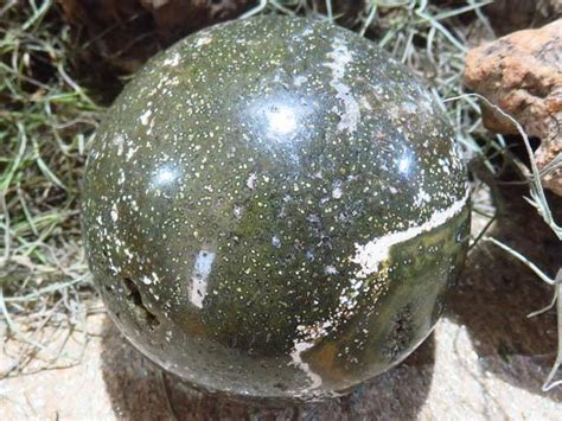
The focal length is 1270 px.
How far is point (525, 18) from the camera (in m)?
0.316
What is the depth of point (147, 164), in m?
0.243
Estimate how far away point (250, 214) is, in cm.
23.5
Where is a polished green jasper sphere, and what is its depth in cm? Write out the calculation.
Position in the image: (274, 209)
Endpoints: (89, 155), (459, 266)
Span in the image = √((459 - 89)² + (266 - 155)²) = 386 px
Real span ≈ 7.4 cm
Depth = focal length × real span / span in the image = 1270 × 7.4 / 386 = 24.3 cm
